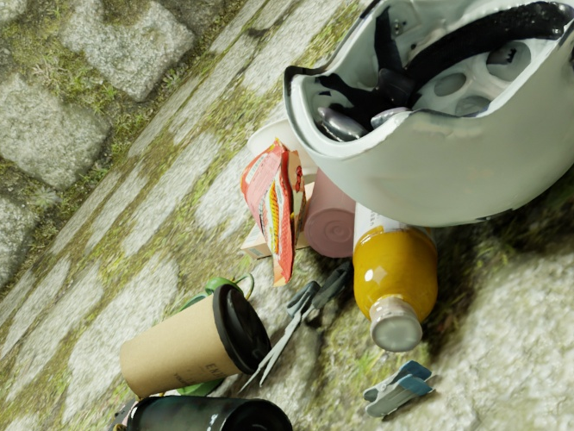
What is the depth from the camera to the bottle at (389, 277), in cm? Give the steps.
Edges: (394, 220), (393, 352)
True size parallel to the image plane ≈ 10.7 cm
Apparent size = √((394 − 393)² + (352 − 220)²) = 132 px
Focal length ≈ 790 px
Distance = focal length × true size ÷ apparent size = 790 × 10.7 ÷ 132 = 64.0 cm
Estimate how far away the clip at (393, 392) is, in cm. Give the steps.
Edges: (365, 408), (432, 372)
True size parallel to the image plane ≈ 5.4 cm
Apparent size = √((432 − 365)² + (408 − 372)²) = 76 px
Distance = focal length × true size ÷ apparent size = 790 × 5.4 ÷ 76 = 56.1 cm
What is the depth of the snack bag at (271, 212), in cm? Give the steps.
Edges: (249, 163), (290, 280)
True size parallel to the image plane ≈ 12.6 cm
Apparent size = √((290 − 249)² + (280 − 163)²) = 124 px
Distance = focal length × true size ÷ apparent size = 790 × 12.6 ÷ 124 = 80.3 cm
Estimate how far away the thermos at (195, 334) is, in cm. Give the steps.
Edges: (131, 390), (257, 315)
True size parallel to the image plane ≈ 14.6 cm
Apparent size = √((257 − 131)² + (390 − 315)²) = 147 px
Distance = focal length × true size ÷ apparent size = 790 × 14.6 ÷ 147 = 78.5 cm
